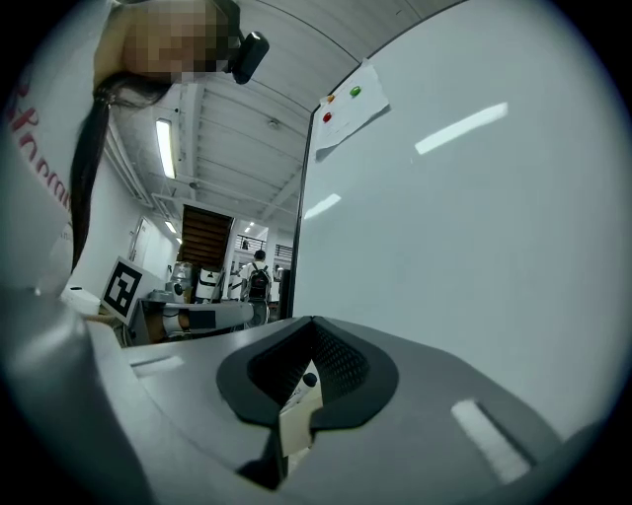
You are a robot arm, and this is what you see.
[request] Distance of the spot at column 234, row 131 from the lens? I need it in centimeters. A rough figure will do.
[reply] 143
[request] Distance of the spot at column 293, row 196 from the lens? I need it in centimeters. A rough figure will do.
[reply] 278
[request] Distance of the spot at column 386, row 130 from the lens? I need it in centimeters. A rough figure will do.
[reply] 16
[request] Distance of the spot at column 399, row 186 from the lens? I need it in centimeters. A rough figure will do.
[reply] 14
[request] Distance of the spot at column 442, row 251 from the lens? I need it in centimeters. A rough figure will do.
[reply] 10
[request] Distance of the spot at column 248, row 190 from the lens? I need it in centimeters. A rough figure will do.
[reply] 265
